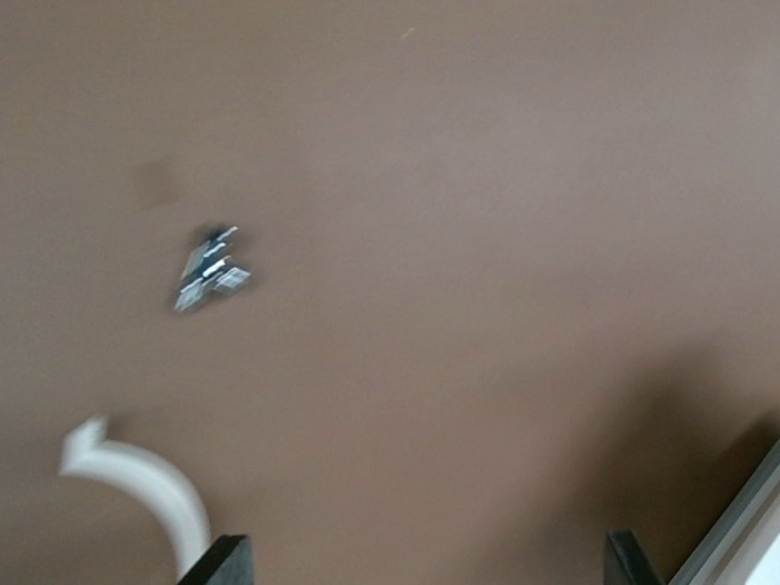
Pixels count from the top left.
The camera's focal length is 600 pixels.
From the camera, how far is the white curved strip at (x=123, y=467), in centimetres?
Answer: 40.3 centimetres
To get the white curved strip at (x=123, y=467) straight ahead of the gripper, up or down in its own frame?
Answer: down
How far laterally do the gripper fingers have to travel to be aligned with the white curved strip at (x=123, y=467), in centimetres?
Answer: left by 22.5 centimetres
